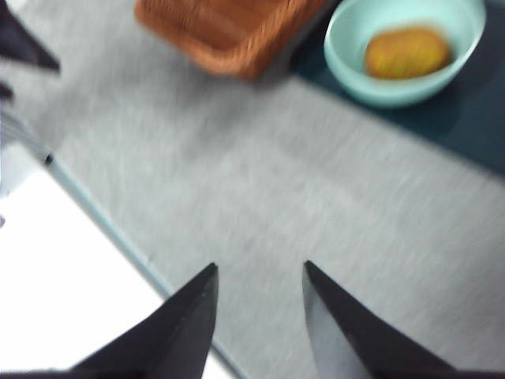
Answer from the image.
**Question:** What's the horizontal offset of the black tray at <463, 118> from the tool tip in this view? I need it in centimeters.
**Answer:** right: 17.4

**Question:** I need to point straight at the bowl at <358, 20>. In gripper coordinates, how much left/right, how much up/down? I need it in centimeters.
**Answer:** right: 9.4, up: 9.8

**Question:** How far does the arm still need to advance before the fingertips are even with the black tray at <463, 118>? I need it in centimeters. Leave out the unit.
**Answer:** 20.1

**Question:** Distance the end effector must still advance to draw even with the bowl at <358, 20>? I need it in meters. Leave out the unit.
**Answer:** 0.268

